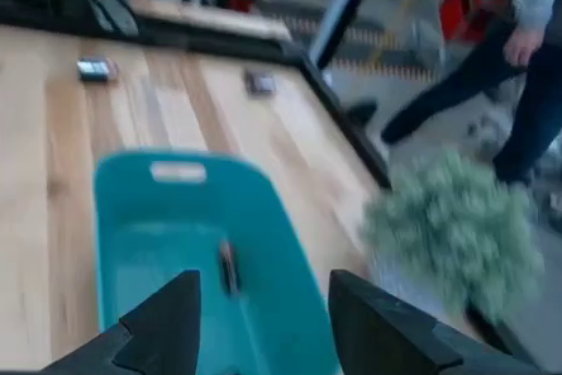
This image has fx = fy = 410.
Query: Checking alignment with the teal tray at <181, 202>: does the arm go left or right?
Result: Left
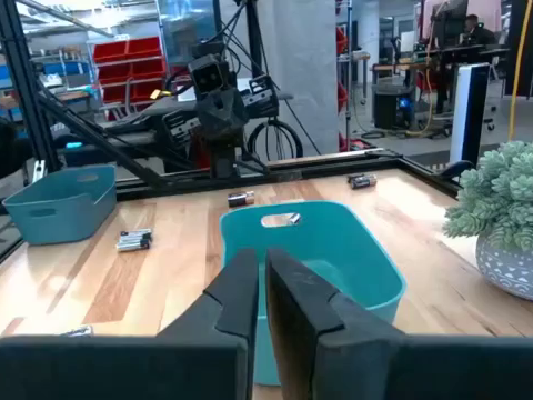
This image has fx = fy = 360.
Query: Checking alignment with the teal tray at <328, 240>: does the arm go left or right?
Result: Right
